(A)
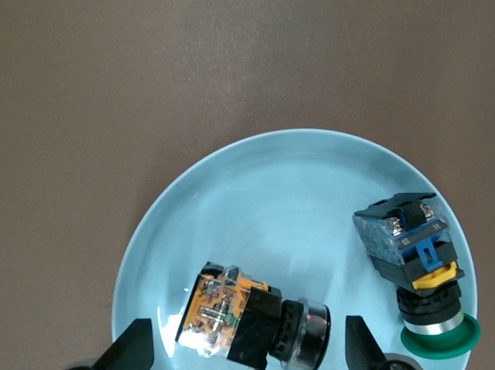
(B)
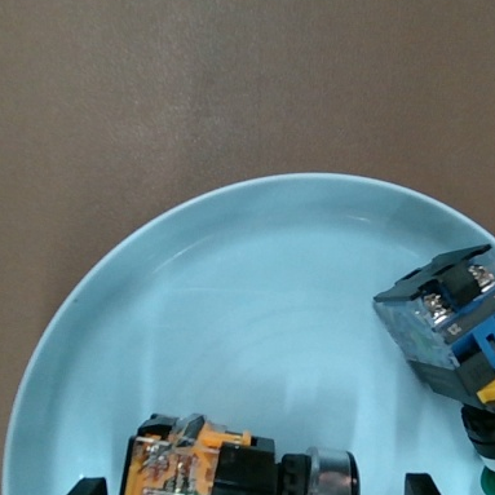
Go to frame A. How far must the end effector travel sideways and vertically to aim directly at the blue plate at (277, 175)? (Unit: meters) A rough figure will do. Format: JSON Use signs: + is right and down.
{"right_m": 0.01, "down_m": -0.07}
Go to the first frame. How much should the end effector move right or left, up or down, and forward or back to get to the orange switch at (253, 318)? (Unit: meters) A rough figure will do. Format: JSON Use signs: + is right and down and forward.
{"right_m": 0.00, "down_m": -0.01, "forward_m": -0.02}
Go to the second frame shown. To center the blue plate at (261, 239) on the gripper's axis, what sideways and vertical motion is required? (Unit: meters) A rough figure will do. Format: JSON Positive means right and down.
{"right_m": 0.00, "down_m": -0.08}
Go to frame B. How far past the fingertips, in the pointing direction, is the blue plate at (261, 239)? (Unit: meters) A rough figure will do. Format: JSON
{"answer_m": 0.01}
